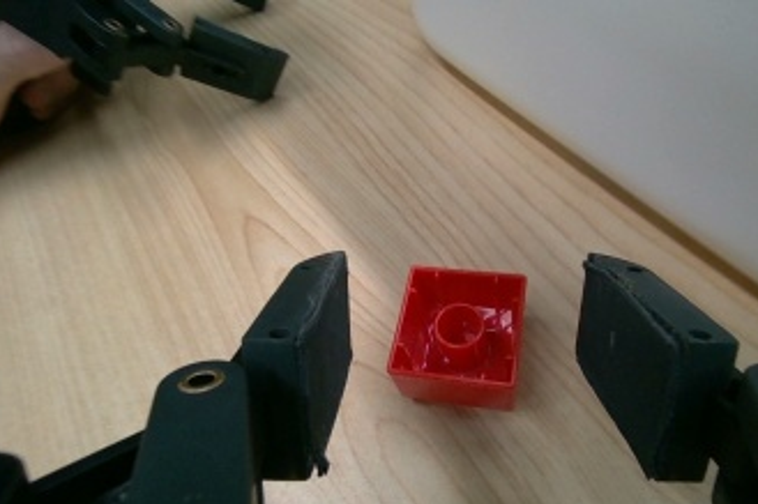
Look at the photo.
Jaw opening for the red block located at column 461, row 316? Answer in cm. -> 3.2 centimetres
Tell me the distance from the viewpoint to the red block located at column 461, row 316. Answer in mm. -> 133 millimetres
